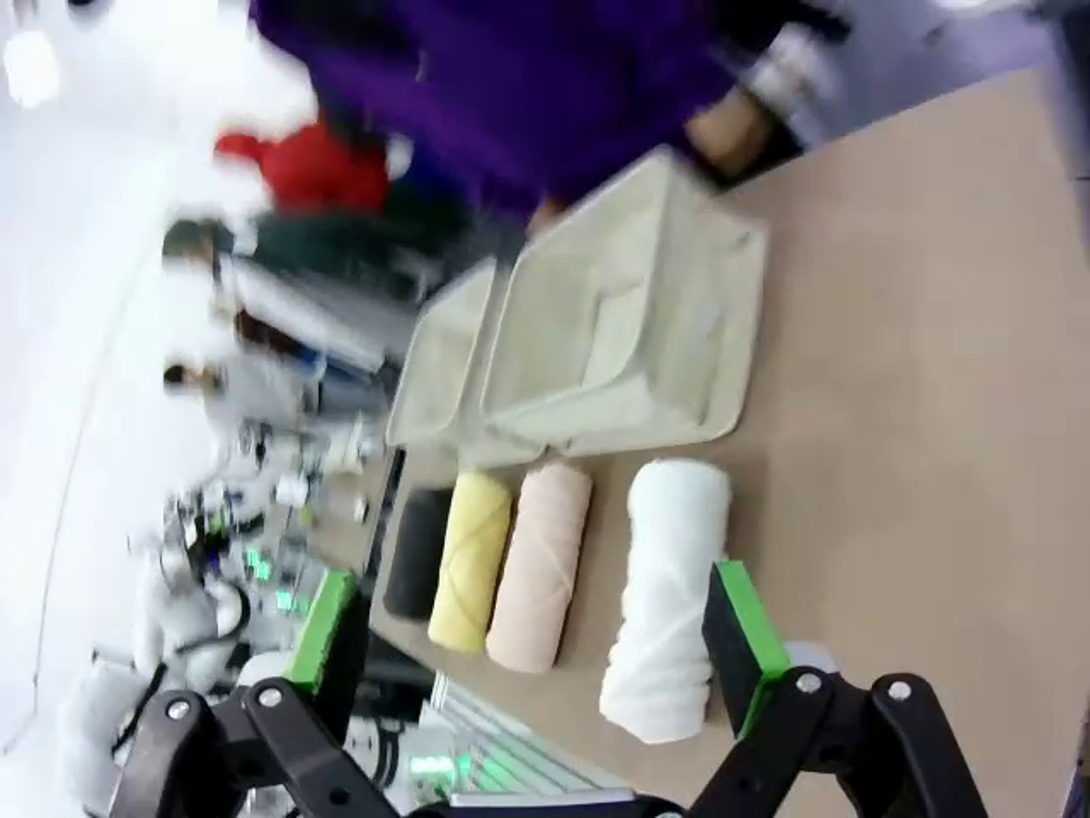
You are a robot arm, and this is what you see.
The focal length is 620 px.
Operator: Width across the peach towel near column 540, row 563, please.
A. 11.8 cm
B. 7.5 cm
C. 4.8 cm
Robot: B
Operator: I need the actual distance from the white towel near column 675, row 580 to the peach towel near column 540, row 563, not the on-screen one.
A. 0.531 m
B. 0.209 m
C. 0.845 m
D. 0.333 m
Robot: B
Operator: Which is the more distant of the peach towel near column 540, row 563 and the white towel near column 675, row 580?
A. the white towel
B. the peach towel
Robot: B
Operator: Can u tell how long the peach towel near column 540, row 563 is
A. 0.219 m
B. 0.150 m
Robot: A
